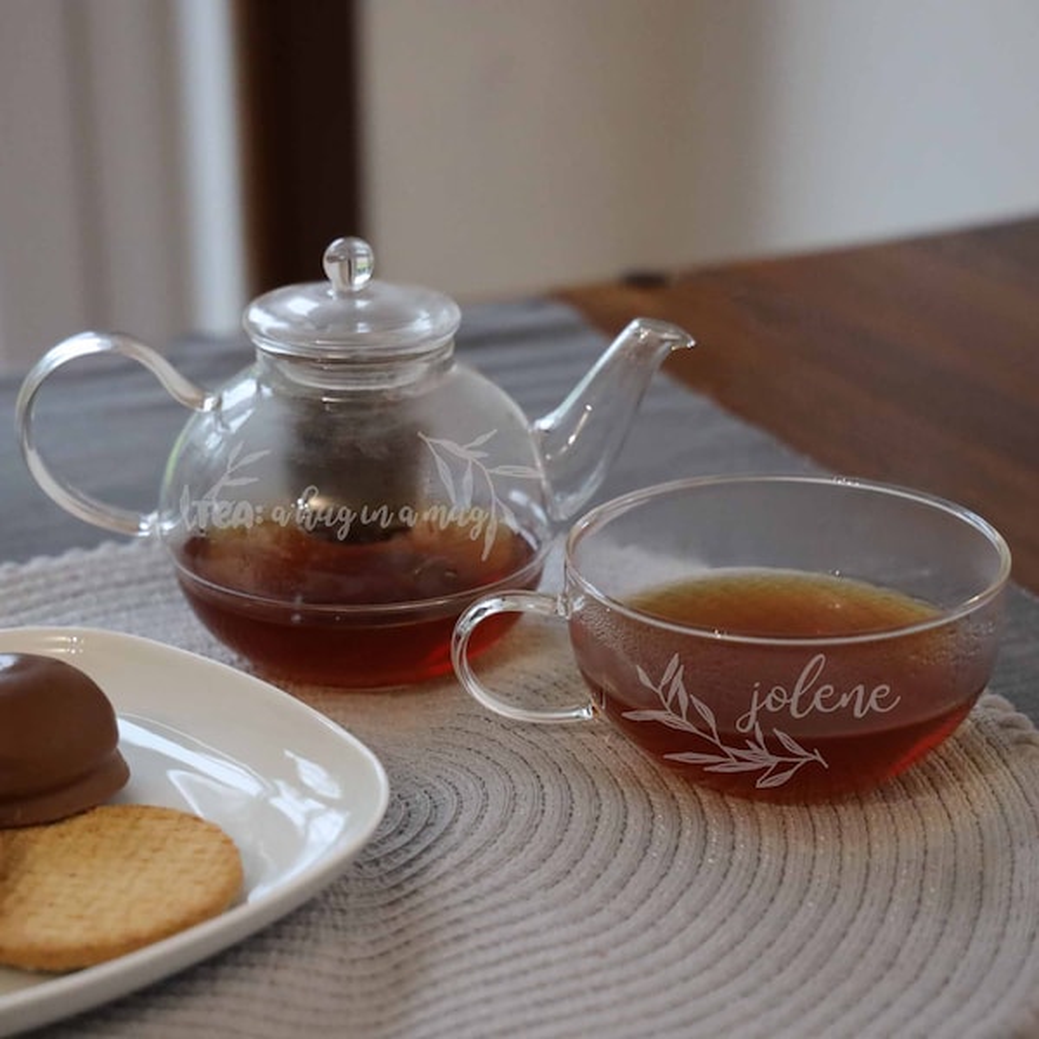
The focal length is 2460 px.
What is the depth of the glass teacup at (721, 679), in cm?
67.7
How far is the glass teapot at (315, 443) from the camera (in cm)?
72.8
